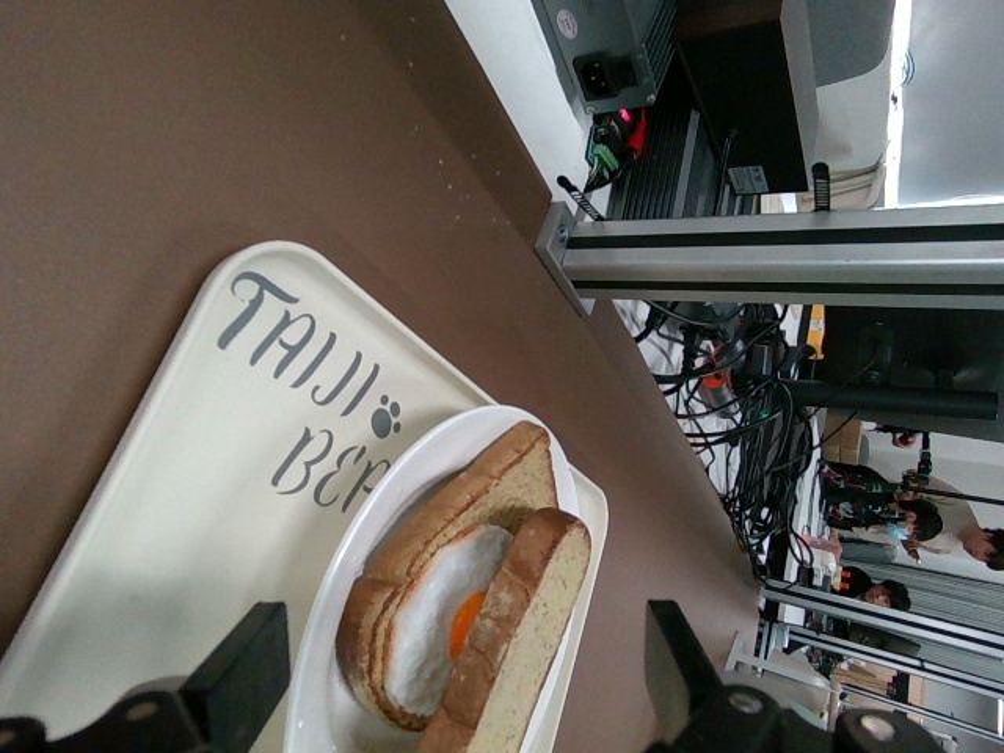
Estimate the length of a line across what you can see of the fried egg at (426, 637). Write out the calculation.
Physical size ≈ 8.5 cm
Edges: (397, 704), (476, 526)
Size in the image = √((476 - 397)² + (704 - 526)²) = 195 px
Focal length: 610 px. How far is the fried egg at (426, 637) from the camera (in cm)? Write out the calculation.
Distance from the camera = focal length · physical size / size in the image = 610 · 8.5 / 195 = 26.6 cm
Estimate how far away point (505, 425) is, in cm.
31.3
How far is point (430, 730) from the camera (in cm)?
24.0
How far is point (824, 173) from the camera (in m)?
0.313
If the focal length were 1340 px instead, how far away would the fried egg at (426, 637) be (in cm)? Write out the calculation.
Distance from the camera = focal length · physical size / size in the image = 1340 · 8.5 / 195 = 58.4 cm
